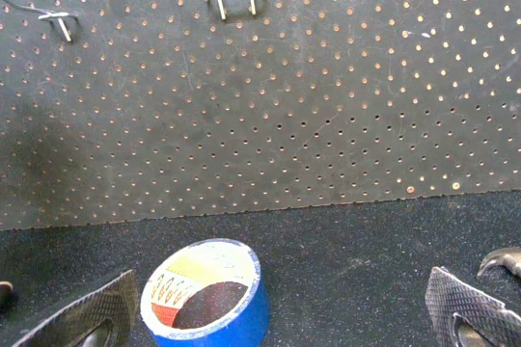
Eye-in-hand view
Looking down the gripper's axis, the fingertips are behind the tape at (204, 298) by 12.0 cm.
Looking down the gripper's axis, the fingertips are behind the pegboard at (315, 102) by 25.3 cm.
The lateral offset of the tape at (204, 298) from the gripper fingertips is 7.3 cm to the left.
To reach the pegboard at (315, 102), the hand has to go right.
